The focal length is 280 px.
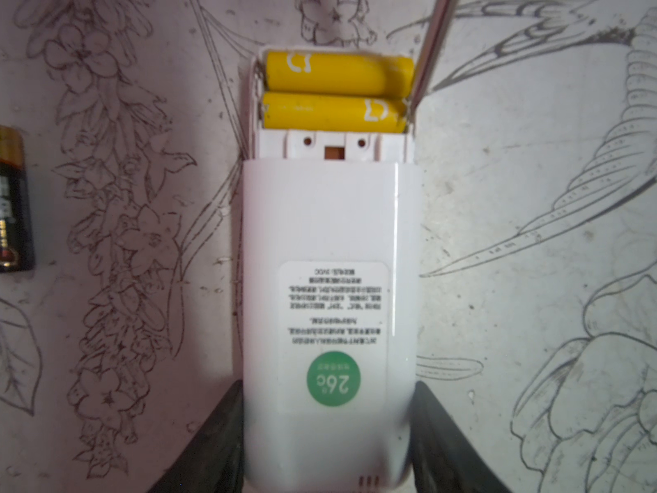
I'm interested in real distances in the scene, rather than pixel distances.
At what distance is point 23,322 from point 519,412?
17.8 cm

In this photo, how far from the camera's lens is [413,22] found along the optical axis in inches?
3.73

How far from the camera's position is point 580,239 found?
0.332ft

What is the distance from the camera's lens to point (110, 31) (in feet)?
0.298

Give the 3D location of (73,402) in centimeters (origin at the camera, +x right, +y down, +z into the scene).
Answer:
(-8.8, 5.1, 9.6)

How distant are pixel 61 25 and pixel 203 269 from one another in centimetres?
8.9

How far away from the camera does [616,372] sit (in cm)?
10.4

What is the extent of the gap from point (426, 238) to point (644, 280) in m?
0.083

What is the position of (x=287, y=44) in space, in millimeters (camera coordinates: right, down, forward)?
(-14, -65, 93)

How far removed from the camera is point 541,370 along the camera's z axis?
10.3 centimetres

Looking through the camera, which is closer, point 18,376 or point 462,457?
point 462,457

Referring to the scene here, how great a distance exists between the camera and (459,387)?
0.335 ft

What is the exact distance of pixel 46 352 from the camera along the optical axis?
0.313ft

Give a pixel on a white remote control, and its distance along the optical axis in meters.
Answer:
(324, 256), 0.078 meters

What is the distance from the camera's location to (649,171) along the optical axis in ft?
0.331

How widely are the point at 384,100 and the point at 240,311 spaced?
0.080 metres
